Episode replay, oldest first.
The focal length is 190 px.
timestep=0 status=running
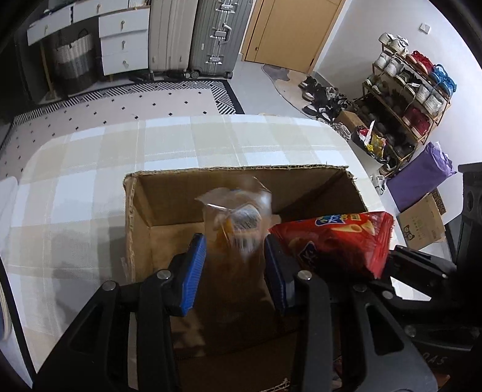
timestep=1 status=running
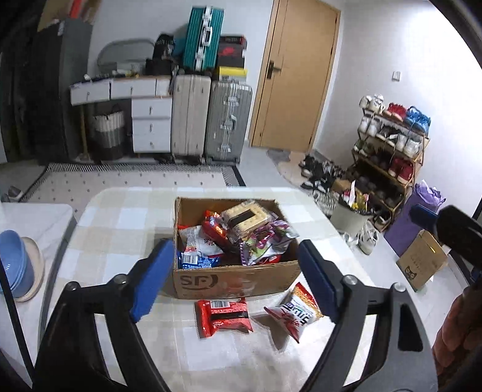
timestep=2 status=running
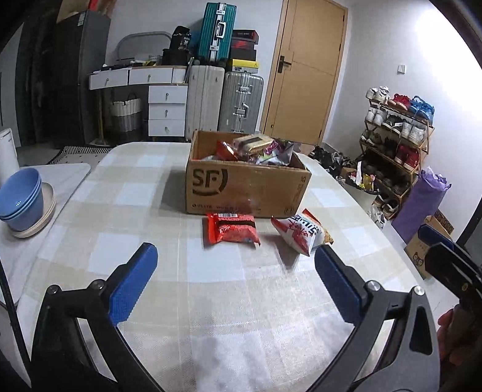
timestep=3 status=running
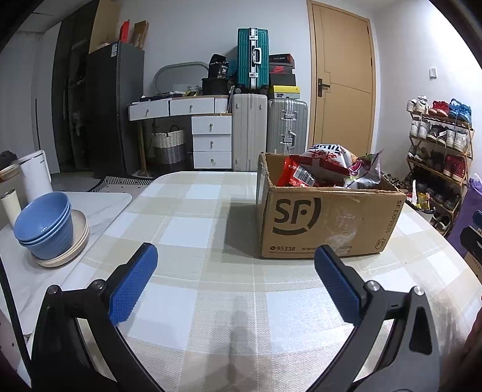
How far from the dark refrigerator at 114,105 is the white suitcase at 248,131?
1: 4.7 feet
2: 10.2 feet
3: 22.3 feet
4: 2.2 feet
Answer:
1
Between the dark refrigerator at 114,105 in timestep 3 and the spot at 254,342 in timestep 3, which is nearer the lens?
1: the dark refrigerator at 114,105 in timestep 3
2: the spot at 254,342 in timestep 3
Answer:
2
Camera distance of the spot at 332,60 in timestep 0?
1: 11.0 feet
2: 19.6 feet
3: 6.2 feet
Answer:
3
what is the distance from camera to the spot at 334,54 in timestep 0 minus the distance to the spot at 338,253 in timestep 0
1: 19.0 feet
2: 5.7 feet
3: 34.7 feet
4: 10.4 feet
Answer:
2
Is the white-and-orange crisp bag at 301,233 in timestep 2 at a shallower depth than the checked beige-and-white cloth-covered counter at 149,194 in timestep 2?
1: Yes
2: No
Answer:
1
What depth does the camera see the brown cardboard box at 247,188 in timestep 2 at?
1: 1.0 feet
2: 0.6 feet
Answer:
1
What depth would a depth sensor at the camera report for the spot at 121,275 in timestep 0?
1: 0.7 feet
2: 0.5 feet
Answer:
2
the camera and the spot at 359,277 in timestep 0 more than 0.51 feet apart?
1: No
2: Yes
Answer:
1
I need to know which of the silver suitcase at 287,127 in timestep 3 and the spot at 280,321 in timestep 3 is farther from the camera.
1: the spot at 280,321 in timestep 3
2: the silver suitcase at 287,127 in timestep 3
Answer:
2
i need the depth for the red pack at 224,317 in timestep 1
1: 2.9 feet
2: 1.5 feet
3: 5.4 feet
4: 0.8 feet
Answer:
4
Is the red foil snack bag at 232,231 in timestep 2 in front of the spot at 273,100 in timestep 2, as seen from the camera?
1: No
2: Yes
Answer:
2
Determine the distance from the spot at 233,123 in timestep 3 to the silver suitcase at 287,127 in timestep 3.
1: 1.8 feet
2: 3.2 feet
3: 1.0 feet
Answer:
1
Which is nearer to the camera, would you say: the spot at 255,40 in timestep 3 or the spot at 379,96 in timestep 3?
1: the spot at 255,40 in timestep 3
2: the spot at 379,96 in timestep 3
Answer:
1
